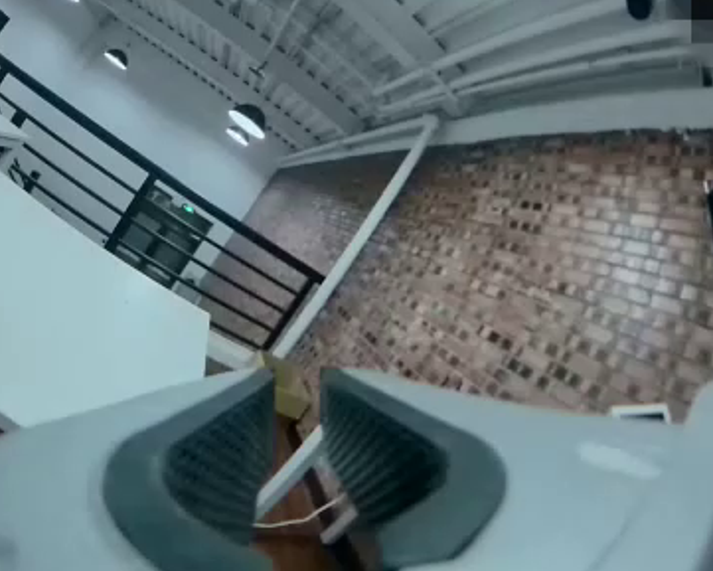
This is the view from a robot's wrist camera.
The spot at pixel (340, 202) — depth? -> 2.98 meters
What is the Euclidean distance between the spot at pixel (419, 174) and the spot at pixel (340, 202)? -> 1.03 meters
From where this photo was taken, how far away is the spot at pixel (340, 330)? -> 1.98 meters
